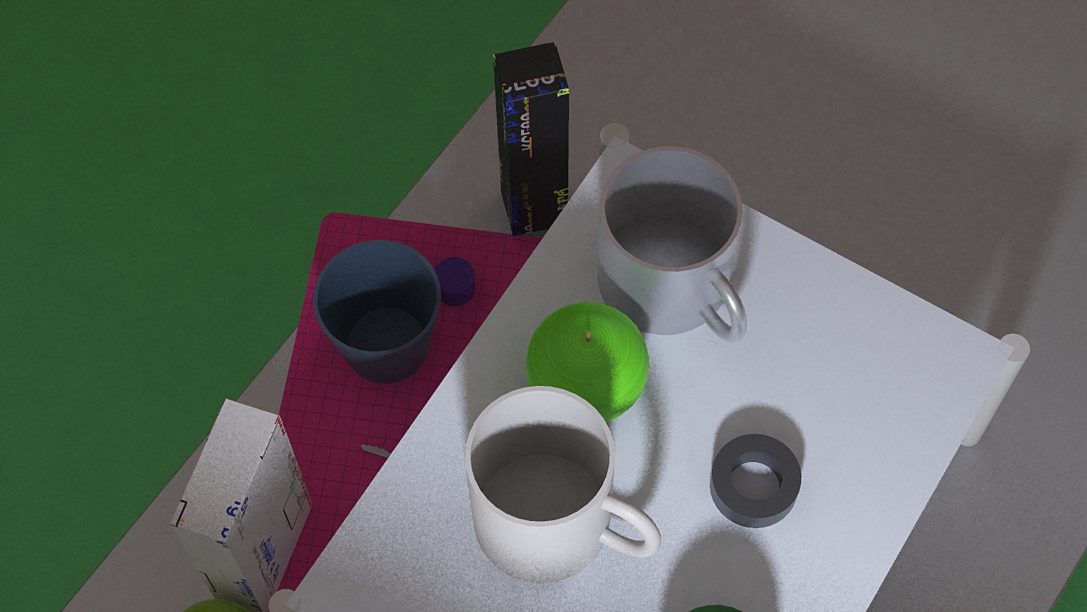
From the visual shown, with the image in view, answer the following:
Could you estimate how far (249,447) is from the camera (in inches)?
44.74

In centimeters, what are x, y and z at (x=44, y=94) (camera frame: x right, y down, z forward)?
(-63.7, -27.0, 233.0)

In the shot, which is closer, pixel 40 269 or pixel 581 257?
pixel 581 257

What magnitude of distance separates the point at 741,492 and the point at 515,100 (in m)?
0.300

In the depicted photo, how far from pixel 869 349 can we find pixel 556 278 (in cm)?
20.9

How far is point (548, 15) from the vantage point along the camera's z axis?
2.375 m

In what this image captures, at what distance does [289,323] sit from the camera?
218.9 centimetres

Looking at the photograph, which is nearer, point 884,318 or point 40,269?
point 884,318

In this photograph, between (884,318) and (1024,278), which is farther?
(1024,278)

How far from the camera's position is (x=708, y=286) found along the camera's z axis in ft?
3.740

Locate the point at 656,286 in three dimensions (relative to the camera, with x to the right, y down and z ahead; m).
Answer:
(0.070, -0.012, 1.126)

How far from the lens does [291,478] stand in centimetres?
122.0

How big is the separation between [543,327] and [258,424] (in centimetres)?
18.9

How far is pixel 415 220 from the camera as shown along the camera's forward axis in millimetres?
1398

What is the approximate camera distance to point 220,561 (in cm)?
116.1

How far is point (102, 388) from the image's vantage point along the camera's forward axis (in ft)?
7.070

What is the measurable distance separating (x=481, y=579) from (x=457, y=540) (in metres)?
0.030
